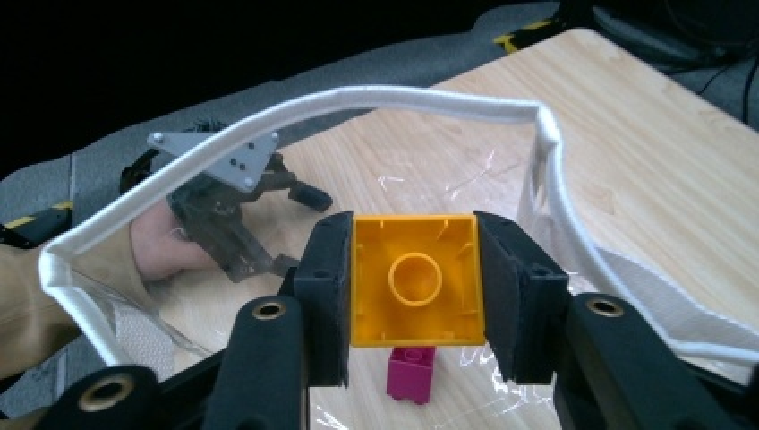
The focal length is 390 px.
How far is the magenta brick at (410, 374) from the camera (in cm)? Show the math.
True size ≈ 3.1 cm
Endpoints: (389, 372), (432, 377)
Size in the image = √((432 - 389)² + (377 - 372)²) = 43 px
Distance = focal length × true size / size in the image = 390 × 3.1 / 43 = 28.1 cm
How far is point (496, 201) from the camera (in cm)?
37.9
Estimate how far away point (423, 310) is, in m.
0.097
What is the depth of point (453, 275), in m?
0.099
